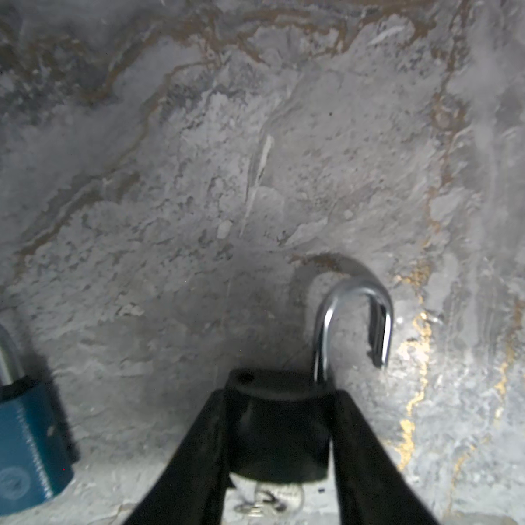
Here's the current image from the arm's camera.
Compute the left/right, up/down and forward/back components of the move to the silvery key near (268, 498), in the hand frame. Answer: 0.4cm to the left, 3.4cm down, 0.6cm back
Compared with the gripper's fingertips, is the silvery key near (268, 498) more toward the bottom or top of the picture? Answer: bottom
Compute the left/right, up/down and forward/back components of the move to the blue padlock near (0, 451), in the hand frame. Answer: 8.7cm to the left, 0.7cm down, 0.5cm back
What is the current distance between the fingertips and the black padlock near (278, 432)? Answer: approx. 1.2cm
